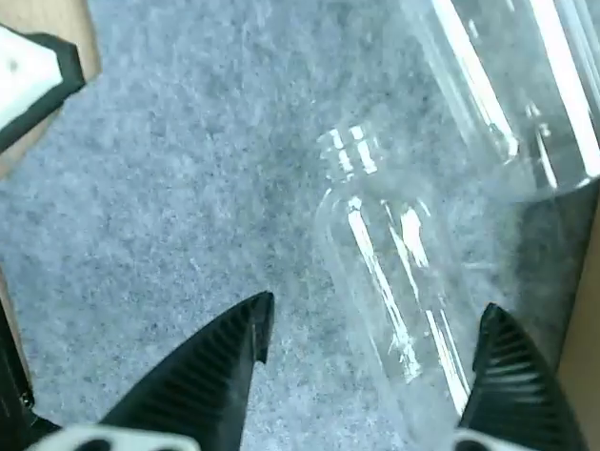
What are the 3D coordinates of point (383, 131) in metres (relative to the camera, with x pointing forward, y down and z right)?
(0.149, -0.033, 0.029)

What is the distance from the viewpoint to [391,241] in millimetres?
161

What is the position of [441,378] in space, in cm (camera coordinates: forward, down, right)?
(17.9, 6.4, 5.9)

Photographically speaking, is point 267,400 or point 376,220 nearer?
point 376,220

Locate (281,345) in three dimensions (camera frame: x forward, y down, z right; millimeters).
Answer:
(174, 49, -7)

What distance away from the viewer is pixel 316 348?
0.572ft

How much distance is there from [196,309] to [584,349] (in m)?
0.150

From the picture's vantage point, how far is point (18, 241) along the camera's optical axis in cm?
16.0

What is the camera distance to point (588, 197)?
0.158 meters

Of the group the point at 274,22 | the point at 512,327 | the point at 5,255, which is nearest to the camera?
the point at 512,327

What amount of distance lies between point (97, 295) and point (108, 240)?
0.074ft

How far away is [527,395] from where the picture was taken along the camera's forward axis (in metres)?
0.083

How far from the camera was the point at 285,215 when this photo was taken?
0.158 m

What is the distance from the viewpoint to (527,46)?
142 mm

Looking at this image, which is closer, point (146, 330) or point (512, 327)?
point (512, 327)

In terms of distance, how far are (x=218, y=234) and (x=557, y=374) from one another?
15.2cm

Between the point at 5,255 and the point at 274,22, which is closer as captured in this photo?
the point at 274,22

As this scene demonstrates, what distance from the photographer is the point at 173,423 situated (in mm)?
80

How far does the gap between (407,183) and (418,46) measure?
46mm

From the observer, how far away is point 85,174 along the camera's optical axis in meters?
0.154

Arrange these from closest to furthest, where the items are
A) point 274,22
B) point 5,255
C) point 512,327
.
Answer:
point 512,327, point 274,22, point 5,255

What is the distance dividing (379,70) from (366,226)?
55 millimetres
